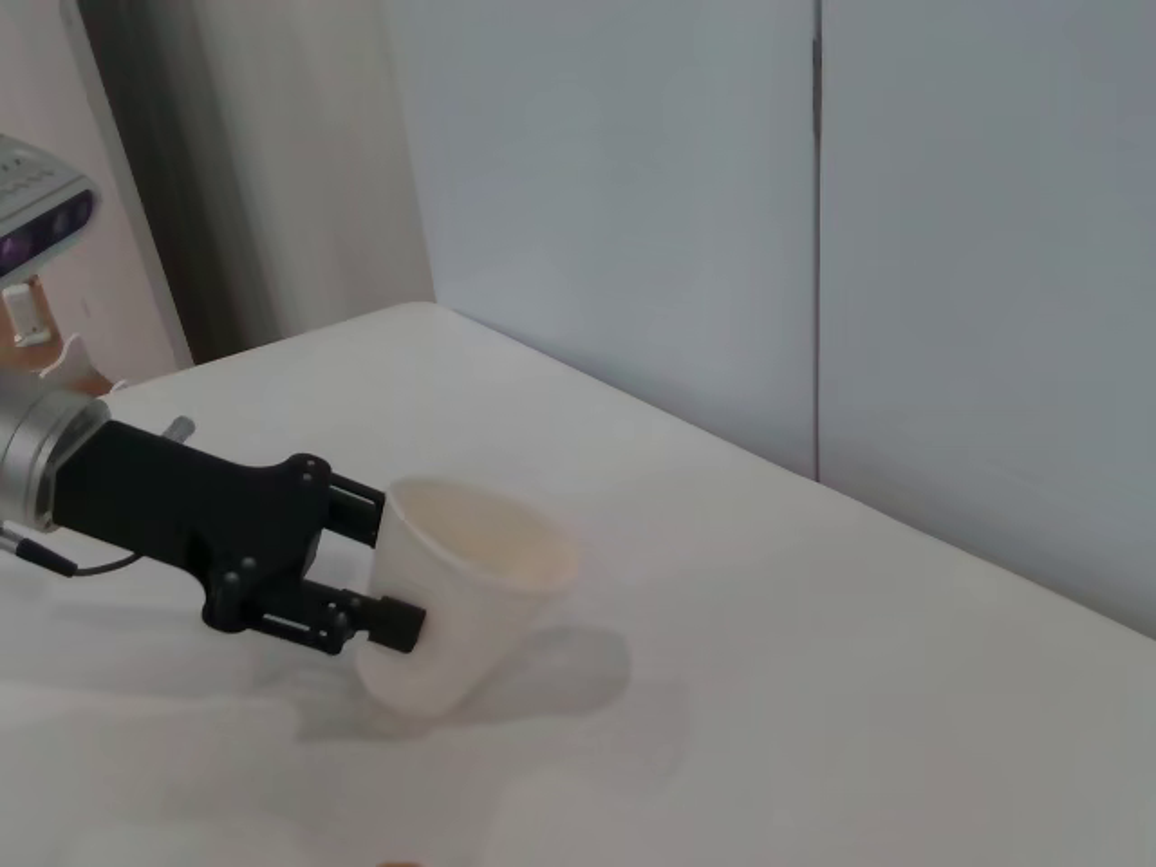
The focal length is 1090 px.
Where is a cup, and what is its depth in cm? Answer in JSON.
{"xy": [443, 555], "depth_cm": 39.7}
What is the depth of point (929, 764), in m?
0.41
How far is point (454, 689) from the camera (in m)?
0.44
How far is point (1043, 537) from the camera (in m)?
0.50
